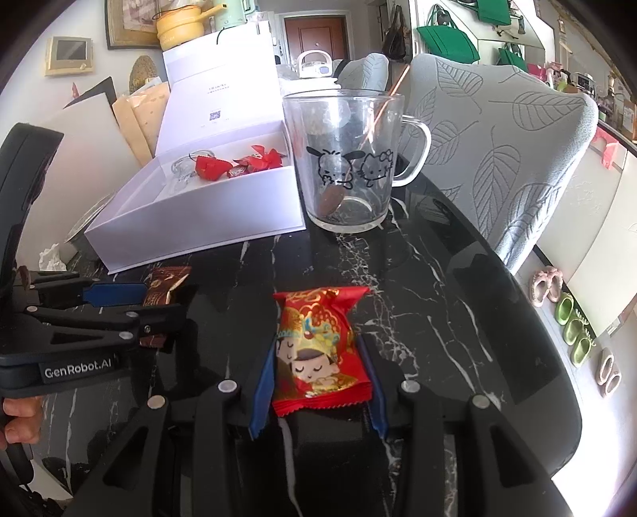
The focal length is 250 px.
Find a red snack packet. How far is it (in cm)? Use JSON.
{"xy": [319, 365], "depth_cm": 9.5}
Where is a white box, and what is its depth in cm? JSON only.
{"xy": [147, 225], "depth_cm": 17.3}
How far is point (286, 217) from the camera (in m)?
0.199
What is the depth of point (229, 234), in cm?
19.9
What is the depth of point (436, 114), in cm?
37.1
